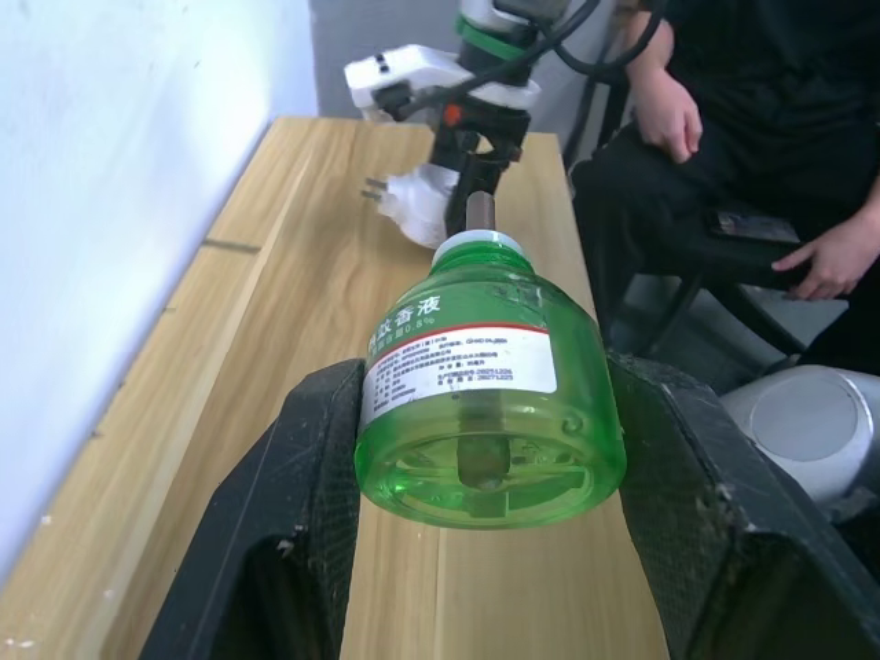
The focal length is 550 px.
Does the width of the bottle exceed 2 centimeters? Return JSON. -> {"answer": true}
How far away does the seated person sit from the point where this was shot, in centimetres? No need to be exact. Return JSON. -> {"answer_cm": 87}
The length of the bottle is what, in centimetres? No need to be exact. Return JSON. -> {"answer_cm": 6}
how far is the seated person from the bottle in real life
Answer in centimetres. No need to be exact. Return JSON. -> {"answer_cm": 101}
Say which is nearer to the lens: the heater or the bottle. Return JSON. -> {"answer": "bottle"}
